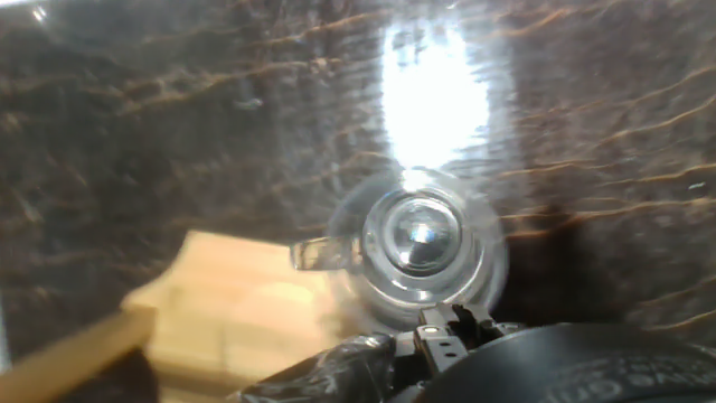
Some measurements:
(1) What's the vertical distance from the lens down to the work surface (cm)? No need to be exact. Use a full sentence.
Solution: The lens's height over the work surface is 39 cm.
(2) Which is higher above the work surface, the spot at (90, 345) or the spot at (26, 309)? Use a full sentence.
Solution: The one that's higher is the spot at (90, 345).
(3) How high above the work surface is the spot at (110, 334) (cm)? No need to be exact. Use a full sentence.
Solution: Measured up from the work surface, the spot at (110, 334) is at 7 cm.
